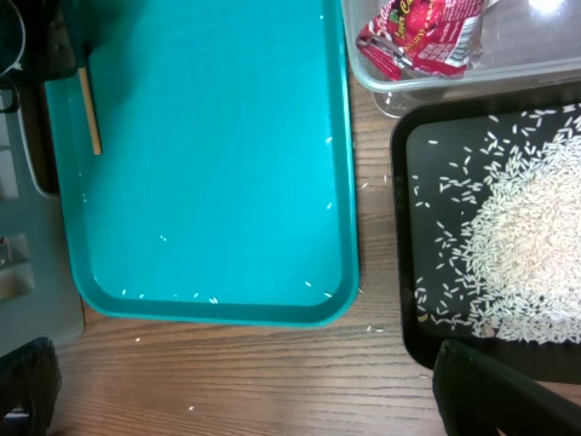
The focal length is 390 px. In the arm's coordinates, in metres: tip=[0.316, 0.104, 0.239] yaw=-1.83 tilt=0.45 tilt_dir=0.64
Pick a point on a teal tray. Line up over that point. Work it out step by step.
Teal tray: pixel (208, 207)
Spot straight below the gripper: (351, 217)
Error right in the picture ≈ -0.130 m
Error up in the picture ≈ 0.000 m
Picture right, in the arm's axes = (cos(yaw), sin(yaw)) = (cos(-1.83), sin(-1.83)) = (-0.256, -0.967)
Picture up, in the arm's axes = (-sin(yaw), cos(yaw)) = (0.967, -0.256)
Move = error right × picture right + error up × picture up = -0.130 × (-0.256, -0.967) + 0.000 × (0.967, -0.256) = (0.033, 0.126) m
Goal = tip + move = (0.316, 0.104) + (0.033, 0.126) = (0.349, 0.230) m
Length of the move = √(0.033² + 0.126²) = 0.130 m
Lined up already (within 0.02 m)? 0.130 ≥ 0.02, so no
